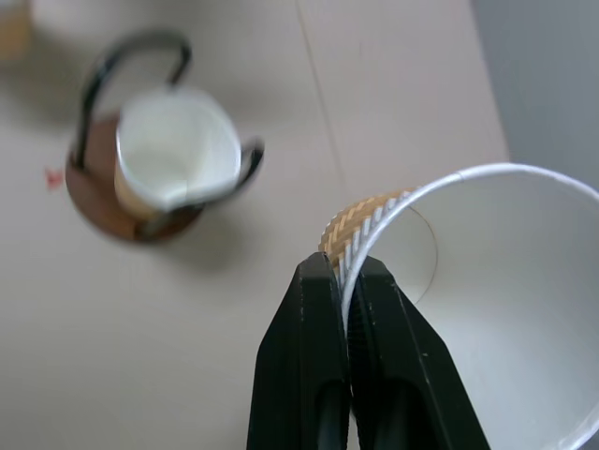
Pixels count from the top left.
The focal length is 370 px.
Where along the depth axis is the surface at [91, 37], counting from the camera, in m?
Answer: 0.277m
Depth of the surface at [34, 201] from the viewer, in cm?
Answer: 24.9cm
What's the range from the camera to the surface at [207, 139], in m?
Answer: 0.248m
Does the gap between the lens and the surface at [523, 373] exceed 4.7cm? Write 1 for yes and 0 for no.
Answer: 1
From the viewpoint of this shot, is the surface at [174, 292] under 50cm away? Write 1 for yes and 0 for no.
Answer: 1
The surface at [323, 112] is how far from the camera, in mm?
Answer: 409mm
